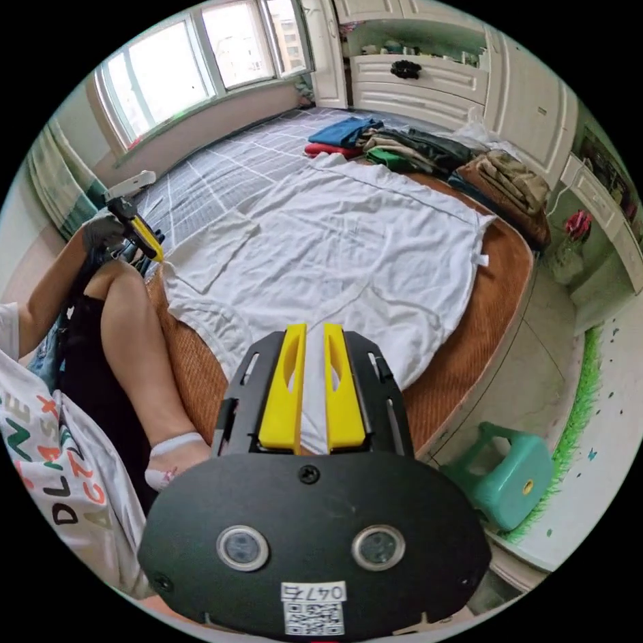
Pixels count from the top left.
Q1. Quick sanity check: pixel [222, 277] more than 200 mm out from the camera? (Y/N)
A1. Y.

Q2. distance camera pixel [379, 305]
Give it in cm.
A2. Estimated at 26.3 cm.

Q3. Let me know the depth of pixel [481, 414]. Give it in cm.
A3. Pixel [481, 414] sits about 56.8 cm away.

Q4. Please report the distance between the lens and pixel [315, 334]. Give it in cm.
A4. Roughly 25.7 cm.

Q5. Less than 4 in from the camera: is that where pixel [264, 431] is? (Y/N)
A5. Y.

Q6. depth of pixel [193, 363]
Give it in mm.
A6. Roughly 258 mm from the viewpoint.

